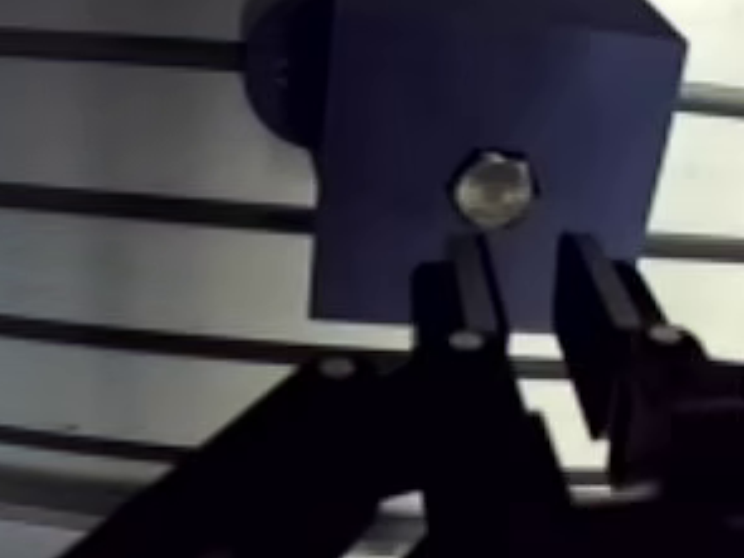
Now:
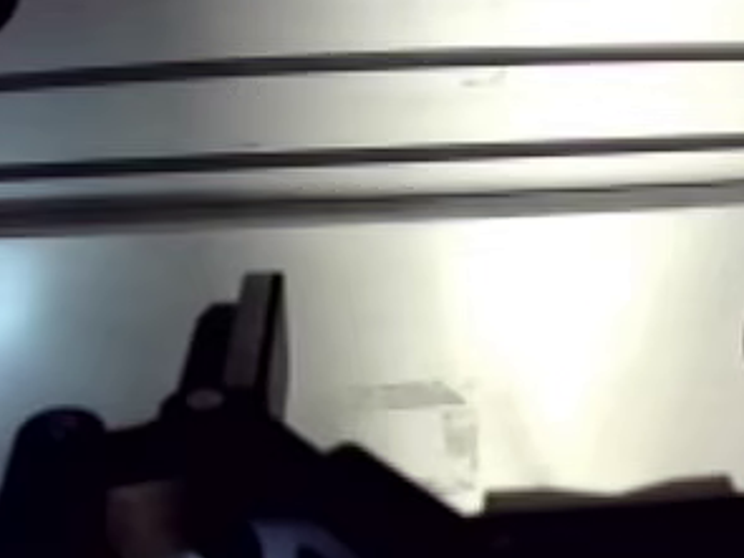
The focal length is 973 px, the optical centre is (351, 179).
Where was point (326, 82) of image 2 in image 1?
[170, 366]
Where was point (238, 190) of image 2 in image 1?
[56, 471]
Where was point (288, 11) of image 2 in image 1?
[125, 270]
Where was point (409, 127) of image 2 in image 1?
hidden
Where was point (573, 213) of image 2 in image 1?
hidden
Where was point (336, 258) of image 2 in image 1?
out of view
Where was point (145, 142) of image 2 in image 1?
out of view
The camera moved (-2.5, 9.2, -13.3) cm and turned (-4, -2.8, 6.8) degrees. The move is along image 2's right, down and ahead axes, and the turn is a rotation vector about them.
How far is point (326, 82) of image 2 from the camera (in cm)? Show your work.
In image 1: (170, 366)
Lens distortion: small
Corrected for the turn = (170, 366) rotated by (4, 2.8, -6.8) degrees = (239, 312)
Parallax in y = 312 − 82 = 230 px
Pixels from centre = 312 − 179 = 133 px
Depth = (focal length × move down − pixels from centre × move ahead) / parallax = (973 × 9.2 − 133 × (-13.3)) / 230 = (8951.6 − (-1768.9)) / 230 = 10720.5 / 230 = 46.6 cm
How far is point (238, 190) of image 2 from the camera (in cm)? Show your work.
In image 1: (56, 471)
Lens distortion: too large to triangulate
Estimated depth ≈ 48.5 cm
